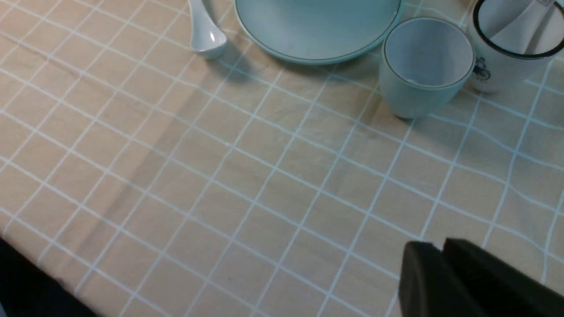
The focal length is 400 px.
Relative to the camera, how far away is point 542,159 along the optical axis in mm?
366

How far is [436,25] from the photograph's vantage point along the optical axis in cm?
34.1

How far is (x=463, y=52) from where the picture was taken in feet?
1.105

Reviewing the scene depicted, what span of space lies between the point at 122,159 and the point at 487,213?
34.1cm

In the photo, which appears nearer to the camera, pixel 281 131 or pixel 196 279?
pixel 196 279

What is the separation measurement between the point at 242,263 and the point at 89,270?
134mm

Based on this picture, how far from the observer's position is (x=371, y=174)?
0.370m

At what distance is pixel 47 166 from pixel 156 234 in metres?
0.137

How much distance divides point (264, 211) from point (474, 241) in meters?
0.183

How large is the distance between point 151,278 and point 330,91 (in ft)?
0.799

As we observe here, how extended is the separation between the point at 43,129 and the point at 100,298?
7.43 inches

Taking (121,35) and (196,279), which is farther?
(121,35)

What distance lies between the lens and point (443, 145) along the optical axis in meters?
0.377

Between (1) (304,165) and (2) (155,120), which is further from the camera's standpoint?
(2) (155,120)

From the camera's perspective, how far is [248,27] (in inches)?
16.65

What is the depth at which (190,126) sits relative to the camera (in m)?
0.401

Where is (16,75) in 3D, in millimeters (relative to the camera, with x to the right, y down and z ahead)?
(-300, -99, 440)

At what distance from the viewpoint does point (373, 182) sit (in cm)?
36.7

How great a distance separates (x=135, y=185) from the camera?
380mm

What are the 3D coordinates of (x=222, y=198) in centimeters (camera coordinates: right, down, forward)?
(-6.3, 3.0, 36.9)

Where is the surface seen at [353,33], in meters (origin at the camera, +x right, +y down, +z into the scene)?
(0.066, -0.139, 0.421)

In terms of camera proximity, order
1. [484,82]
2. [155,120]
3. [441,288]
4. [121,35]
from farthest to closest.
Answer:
[121,35], [155,120], [484,82], [441,288]

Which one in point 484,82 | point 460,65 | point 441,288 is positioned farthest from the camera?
point 484,82
